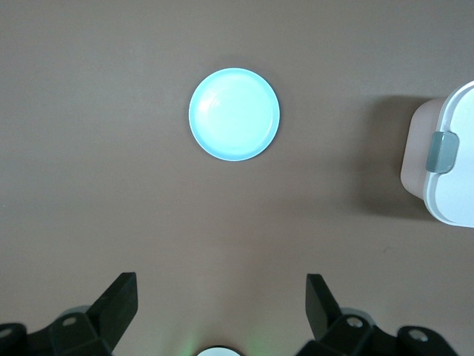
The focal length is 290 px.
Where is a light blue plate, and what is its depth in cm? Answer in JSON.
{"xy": [234, 109], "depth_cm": 59.2}
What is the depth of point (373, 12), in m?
0.554
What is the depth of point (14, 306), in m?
0.709
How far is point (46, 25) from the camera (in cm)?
57.8
